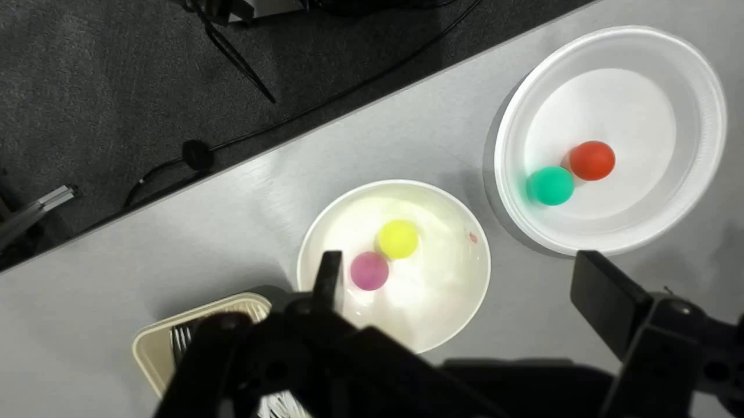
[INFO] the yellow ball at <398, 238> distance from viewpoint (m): 0.412
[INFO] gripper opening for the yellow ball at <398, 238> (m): 0.040
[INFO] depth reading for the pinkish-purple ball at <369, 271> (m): 0.429
